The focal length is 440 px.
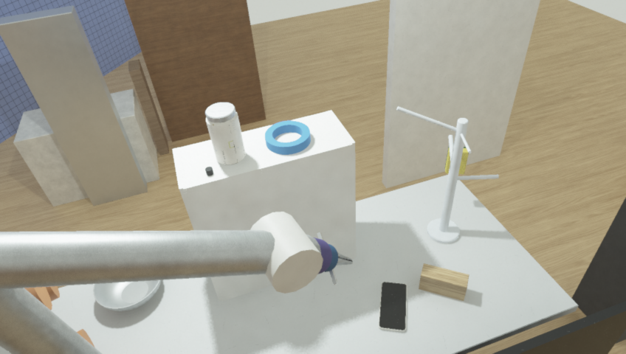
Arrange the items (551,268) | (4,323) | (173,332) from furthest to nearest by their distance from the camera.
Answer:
1. (551,268)
2. (173,332)
3. (4,323)

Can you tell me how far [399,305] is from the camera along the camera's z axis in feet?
4.000

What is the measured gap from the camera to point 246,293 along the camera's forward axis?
50.95 inches

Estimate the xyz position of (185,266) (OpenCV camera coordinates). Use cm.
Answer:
(-19.2, 13.6, 66.4)

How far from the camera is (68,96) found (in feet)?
8.375

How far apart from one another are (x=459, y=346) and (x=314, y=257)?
2.005 ft

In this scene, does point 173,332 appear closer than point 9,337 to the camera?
No

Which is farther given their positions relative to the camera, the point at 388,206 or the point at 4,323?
the point at 388,206

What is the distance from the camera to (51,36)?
233.7 centimetres

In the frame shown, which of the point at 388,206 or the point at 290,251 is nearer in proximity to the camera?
the point at 290,251

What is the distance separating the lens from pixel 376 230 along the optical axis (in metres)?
1.448

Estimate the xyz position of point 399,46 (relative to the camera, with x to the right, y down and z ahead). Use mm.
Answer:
(461, -697, 2339)

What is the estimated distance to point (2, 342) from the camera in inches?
24.67

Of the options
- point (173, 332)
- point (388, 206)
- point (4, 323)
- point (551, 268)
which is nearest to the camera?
point (4, 323)

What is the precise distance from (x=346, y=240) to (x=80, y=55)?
1.993 metres

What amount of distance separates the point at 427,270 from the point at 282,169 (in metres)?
0.515

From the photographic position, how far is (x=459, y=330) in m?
1.159

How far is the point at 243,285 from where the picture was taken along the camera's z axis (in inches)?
49.90

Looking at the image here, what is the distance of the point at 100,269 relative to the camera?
60.9 centimetres

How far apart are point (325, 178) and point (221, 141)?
28.1 centimetres

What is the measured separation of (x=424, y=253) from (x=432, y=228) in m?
0.100

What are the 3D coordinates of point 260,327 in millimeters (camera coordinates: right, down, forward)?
(-145, 412, 1207)

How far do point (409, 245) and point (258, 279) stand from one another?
0.484 m
